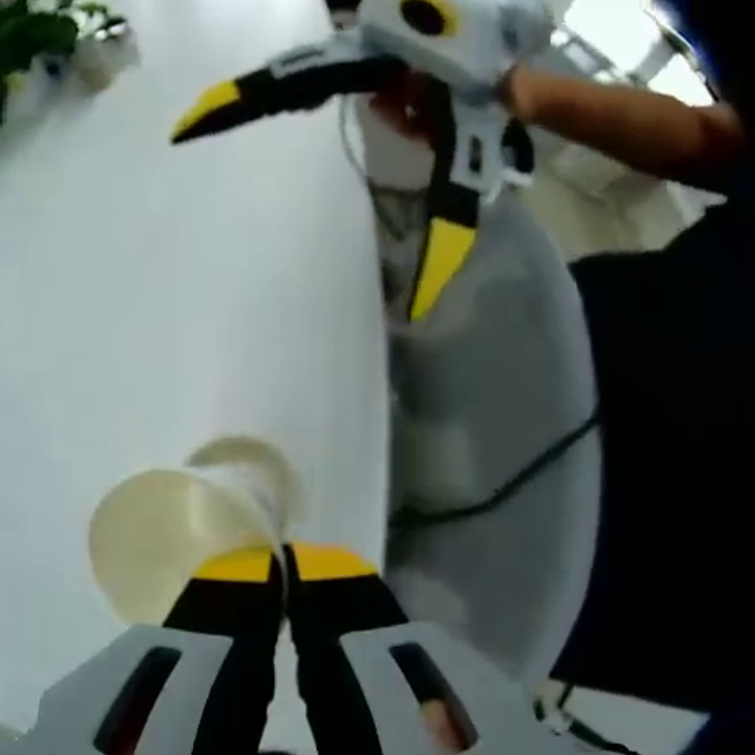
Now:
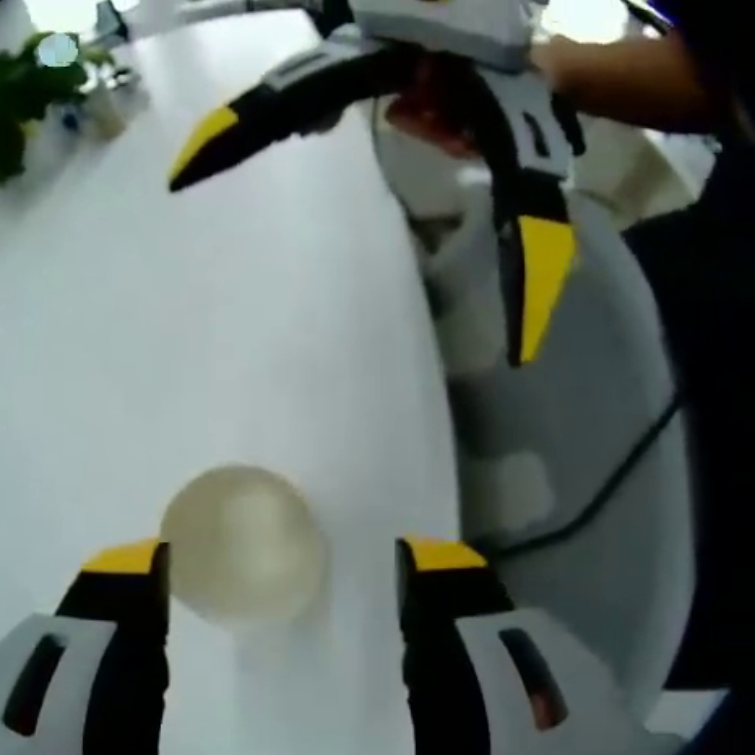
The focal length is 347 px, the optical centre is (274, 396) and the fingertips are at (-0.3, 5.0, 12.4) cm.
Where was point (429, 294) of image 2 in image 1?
[384, 277]
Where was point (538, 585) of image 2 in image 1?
[452, 552]
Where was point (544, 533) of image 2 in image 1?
[462, 507]
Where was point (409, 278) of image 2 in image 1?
[370, 260]
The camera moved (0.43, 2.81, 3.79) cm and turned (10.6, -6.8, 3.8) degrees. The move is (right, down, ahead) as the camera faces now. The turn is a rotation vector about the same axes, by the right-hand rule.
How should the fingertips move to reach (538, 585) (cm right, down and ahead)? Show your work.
In image 1: (452, 552)
Lens distortion: too large to triangulate
Depth ≈ 16.9 cm
Right of the camera ≈ 19.3 cm
Down from the camera ≈ 13.8 cm
Offset = (right, down, depth) - fingertips = (19.3, 13.8, 16.9) - (-0.3, 5.0, 12.4) = (19.6, 8.8, 4.5) cm
Between the fingers? no
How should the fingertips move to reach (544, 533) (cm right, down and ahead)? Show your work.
In image 1: (462, 507)
Lens distortion: too large to triangulate
Depth ≈ 17.9 cm
Right of the camera ≈ 19.6 cm
Down from the camera ≈ 9.9 cm
Offset = (right, down, depth) - fingertips = (19.6, 9.9, 17.9) - (-0.3, 5.0, 12.4) = (19.9, 4.9, 5.5) cm
Between the fingers? no
